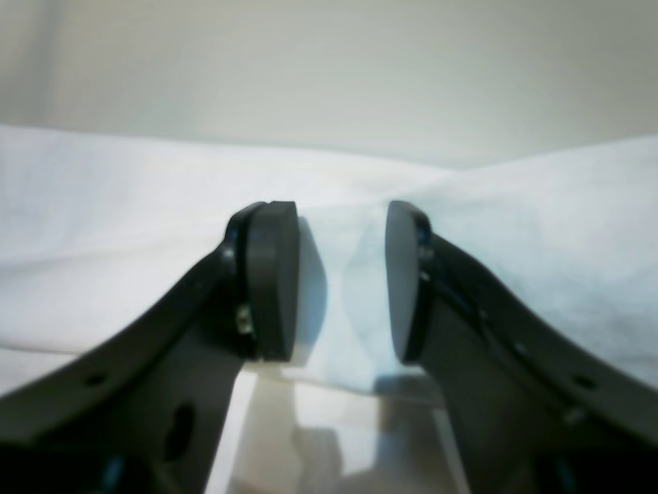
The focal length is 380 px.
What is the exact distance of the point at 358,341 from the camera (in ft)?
0.42

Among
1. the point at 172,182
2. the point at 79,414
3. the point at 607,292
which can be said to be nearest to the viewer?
the point at 79,414

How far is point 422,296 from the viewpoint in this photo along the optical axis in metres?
0.08

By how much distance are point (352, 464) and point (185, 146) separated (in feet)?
0.44

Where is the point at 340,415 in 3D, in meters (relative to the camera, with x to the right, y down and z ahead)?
(0.004, 0.057, 0.128)

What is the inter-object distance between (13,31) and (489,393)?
10.43 inches

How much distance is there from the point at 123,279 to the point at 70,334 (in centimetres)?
2.7

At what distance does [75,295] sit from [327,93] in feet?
0.41

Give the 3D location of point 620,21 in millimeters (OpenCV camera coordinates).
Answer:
(104, -80, 124)

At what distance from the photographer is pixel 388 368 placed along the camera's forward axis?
12.5 centimetres

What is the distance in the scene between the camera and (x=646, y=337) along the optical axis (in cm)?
10.6

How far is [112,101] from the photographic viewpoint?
175 millimetres

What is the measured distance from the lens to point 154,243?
15.1 cm

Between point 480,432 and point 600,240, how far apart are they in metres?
0.08

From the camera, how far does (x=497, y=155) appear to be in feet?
0.42

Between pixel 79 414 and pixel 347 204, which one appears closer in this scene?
pixel 79 414

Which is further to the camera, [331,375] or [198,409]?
[331,375]

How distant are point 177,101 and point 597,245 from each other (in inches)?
6.75

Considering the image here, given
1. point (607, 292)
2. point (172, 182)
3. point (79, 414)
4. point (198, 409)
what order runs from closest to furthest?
point (79, 414) < point (198, 409) < point (607, 292) < point (172, 182)

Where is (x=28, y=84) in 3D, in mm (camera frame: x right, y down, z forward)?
(-141, -77, 189)

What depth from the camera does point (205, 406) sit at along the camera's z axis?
81 millimetres

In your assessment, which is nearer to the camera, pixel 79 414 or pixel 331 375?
pixel 79 414

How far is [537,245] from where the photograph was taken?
119 mm
